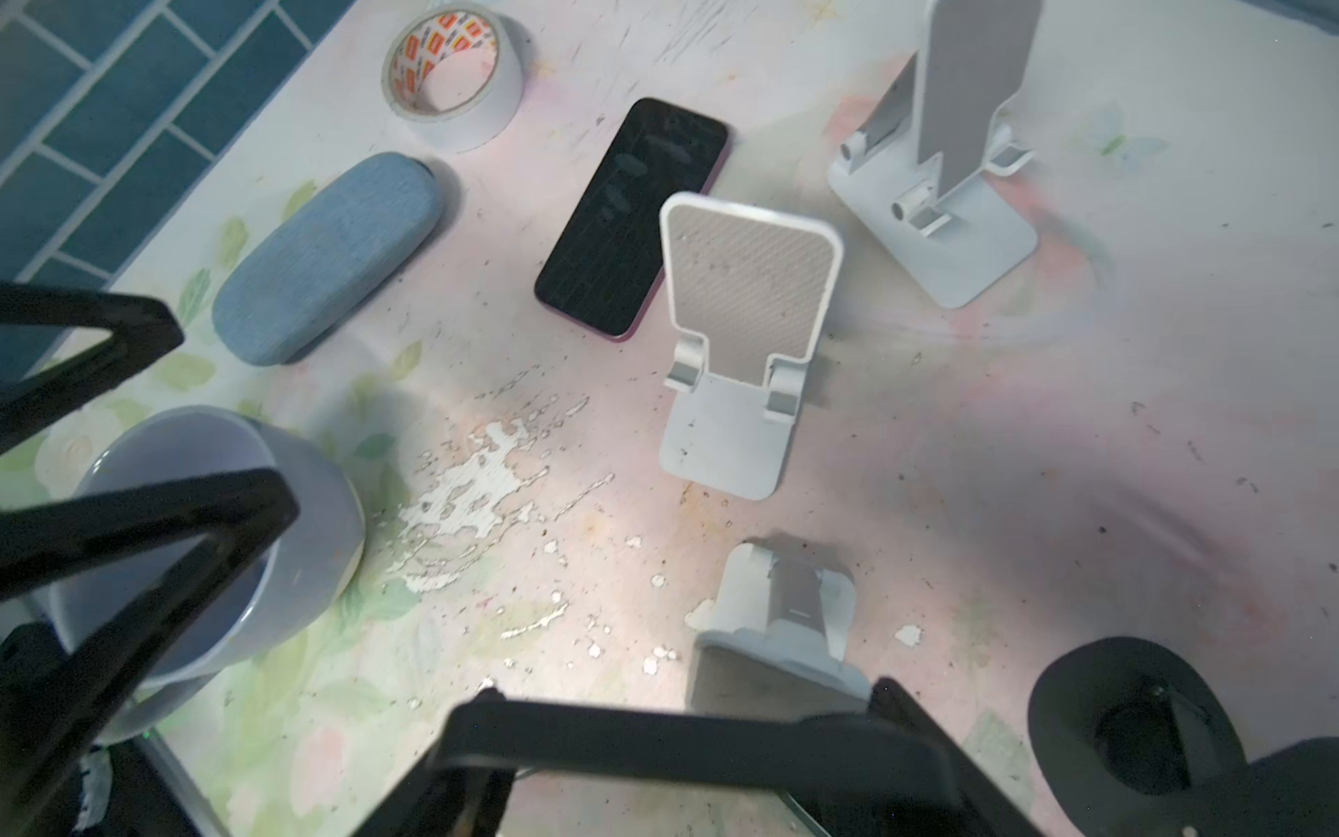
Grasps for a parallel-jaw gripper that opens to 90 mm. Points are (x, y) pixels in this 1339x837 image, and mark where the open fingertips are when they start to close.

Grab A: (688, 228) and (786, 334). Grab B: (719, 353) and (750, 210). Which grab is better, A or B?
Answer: B

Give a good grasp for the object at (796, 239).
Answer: [[656, 246], [842, 319]]

